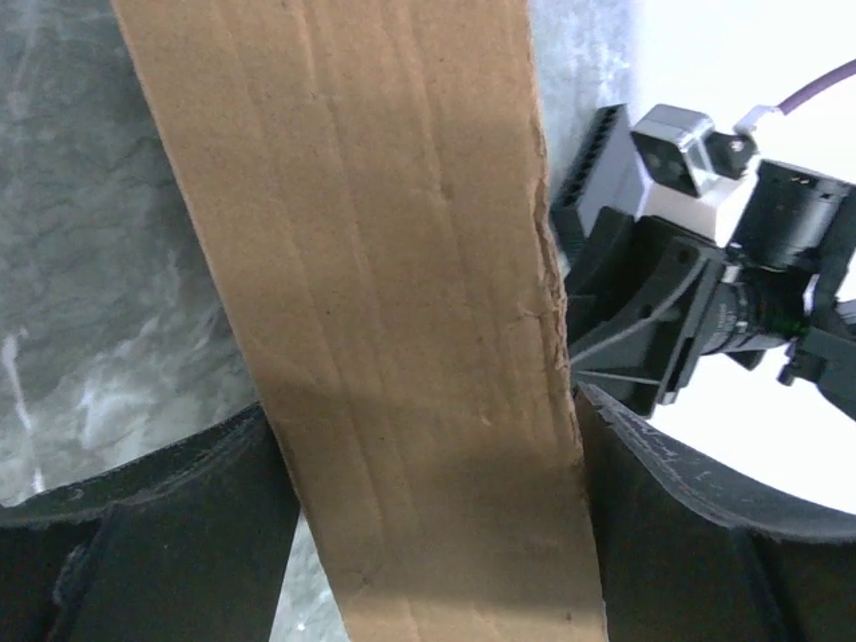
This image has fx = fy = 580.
Input: right shift needed to reach the cardboard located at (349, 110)?
Output: No.
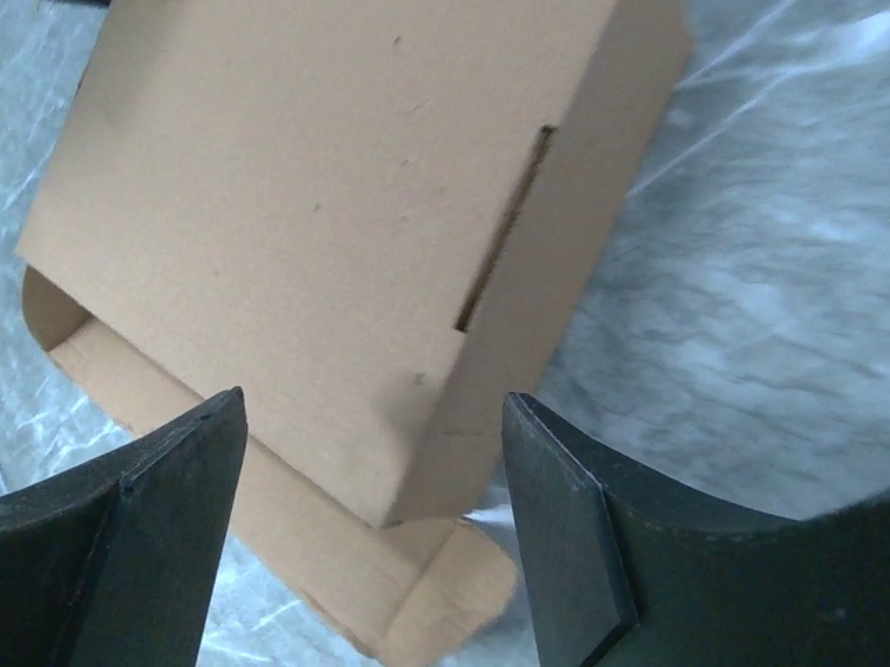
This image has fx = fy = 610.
Input: right shift needed to reach the cardboard located at (319, 204)?
Output: No.
